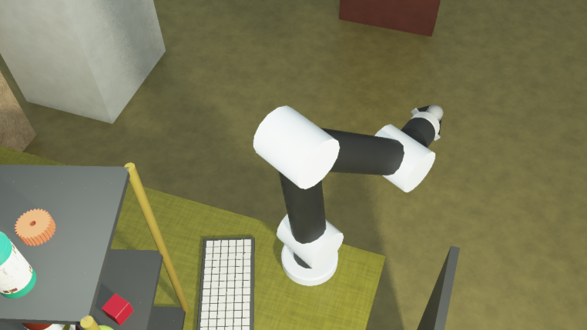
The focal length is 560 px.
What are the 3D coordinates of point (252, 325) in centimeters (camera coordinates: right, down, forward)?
(-9.4, 36.4, 126.1)

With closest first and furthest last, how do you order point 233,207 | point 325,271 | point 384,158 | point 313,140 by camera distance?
point 313,140 → point 384,158 → point 325,271 → point 233,207

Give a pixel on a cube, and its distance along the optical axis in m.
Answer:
[117, 309], 0.972 m

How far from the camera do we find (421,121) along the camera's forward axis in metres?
1.297

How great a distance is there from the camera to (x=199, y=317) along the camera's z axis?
1274 millimetres

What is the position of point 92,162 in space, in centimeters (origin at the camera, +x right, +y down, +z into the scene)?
(-86.9, -1.0, 238.5)

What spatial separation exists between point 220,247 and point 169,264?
280mm

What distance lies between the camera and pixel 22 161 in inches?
62.67

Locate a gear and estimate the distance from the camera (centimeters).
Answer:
(35, 227), 78.7 centimeters

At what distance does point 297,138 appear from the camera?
0.943 metres

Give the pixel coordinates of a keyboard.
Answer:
(226,304)

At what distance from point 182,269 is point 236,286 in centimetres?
15.0

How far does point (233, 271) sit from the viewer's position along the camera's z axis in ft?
4.406

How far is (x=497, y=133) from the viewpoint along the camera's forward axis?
2.452m

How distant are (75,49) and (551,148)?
200.1cm

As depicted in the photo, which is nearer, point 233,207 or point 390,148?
point 390,148

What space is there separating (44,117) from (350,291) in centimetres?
186.1

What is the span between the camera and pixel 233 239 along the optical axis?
140.3 centimetres

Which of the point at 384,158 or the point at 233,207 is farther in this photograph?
the point at 233,207

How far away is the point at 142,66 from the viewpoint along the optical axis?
2.656 meters
